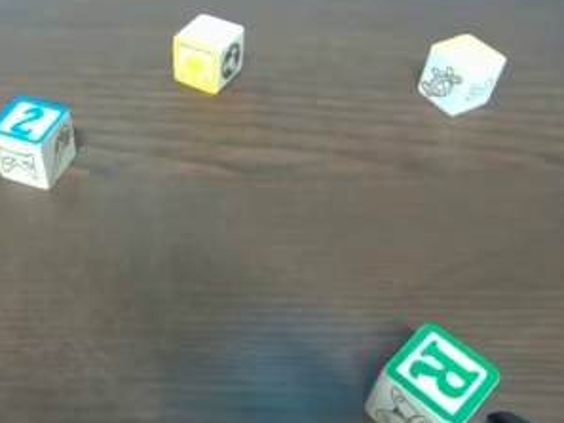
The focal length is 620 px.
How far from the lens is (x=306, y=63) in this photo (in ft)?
1.284

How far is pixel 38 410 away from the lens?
0.708 feet

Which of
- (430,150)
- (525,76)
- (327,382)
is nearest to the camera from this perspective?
(327,382)

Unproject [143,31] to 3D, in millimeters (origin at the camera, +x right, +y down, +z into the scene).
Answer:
(-92, -119, 399)

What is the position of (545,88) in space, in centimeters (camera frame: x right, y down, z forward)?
(15.5, -7.4, 39.9)

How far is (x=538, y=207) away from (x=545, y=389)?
10.3cm

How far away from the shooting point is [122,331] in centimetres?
24.4

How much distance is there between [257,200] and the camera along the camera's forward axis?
0.305 metres

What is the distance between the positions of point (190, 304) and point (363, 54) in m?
0.221

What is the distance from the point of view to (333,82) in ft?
1.246

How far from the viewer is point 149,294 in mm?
258

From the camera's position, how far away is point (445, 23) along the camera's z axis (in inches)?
17.34

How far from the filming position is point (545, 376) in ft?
0.848

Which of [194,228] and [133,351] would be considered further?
[194,228]

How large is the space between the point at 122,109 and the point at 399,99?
16.1 centimetres

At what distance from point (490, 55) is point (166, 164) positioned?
0.616ft

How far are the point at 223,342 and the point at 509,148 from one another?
200 mm

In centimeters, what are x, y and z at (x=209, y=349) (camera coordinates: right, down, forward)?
(-2.9, 5.5, 24.4)

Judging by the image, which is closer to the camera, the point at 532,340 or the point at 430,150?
the point at 532,340

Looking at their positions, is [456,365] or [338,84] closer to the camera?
[456,365]

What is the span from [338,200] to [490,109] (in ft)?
0.408

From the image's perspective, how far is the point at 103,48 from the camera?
38.1 centimetres

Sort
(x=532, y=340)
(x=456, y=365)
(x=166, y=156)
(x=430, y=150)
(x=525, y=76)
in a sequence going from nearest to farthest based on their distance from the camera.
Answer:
(x=456, y=365) < (x=532, y=340) < (x=166, y=156) < (x=430, y=150) < (x=525, y=76)
